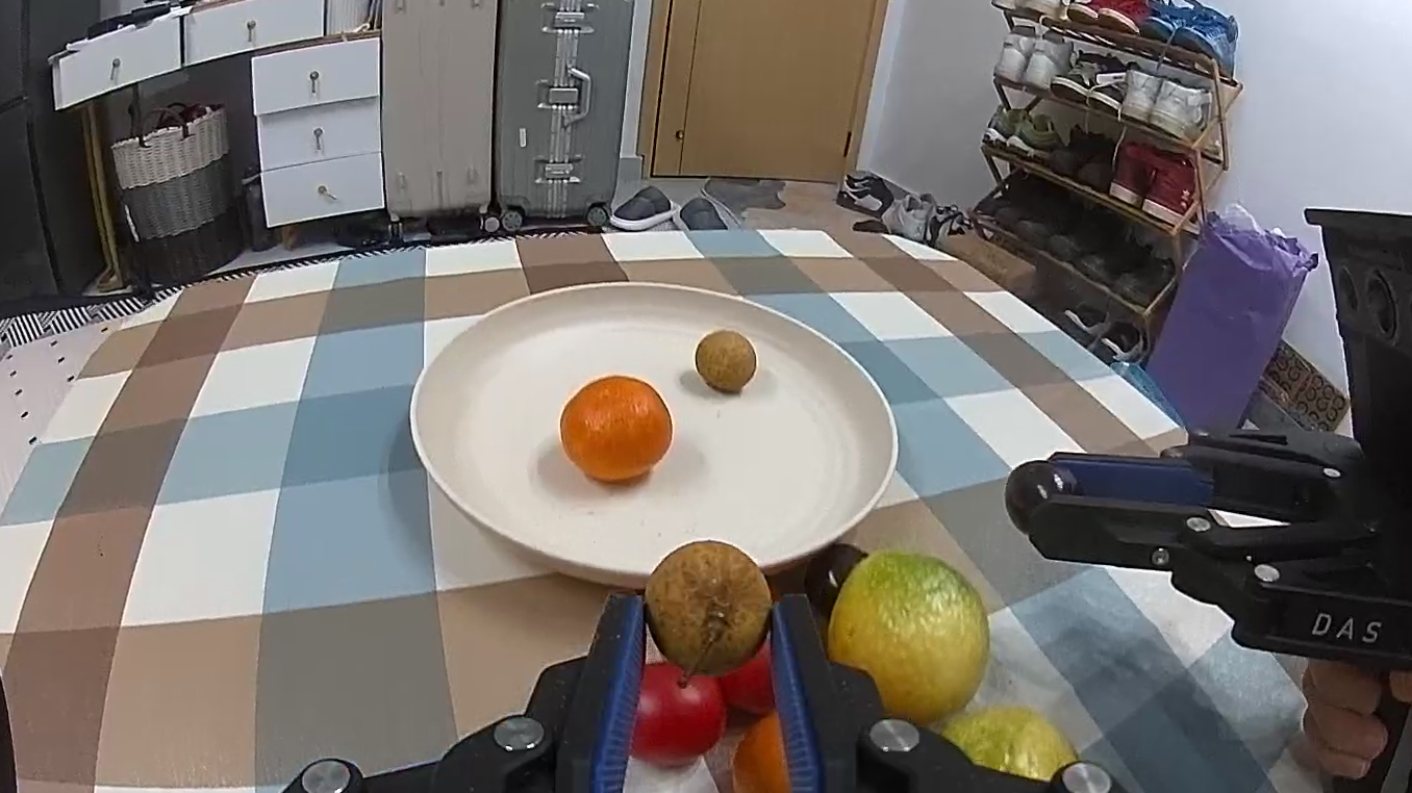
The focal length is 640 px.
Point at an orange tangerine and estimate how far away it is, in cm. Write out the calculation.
Pixel: (616, 429)
Opposite edges: (577, 467), (655, 389)
Size in the image = √((655 − 577)² + (467 − 389)²) = 110 px
Real size ≈ 4.5 cm
Distance from the camera = focal length × real size / size in the image = 640 × 4.5 / 110 = 26.2 cm
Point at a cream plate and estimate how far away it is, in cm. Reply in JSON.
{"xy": [474, 468], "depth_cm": 26.3}
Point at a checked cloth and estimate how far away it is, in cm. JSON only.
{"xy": [204, 523], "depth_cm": 21.7}
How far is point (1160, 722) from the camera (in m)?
0.200
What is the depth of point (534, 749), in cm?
7.0
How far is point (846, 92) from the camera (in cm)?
243.0
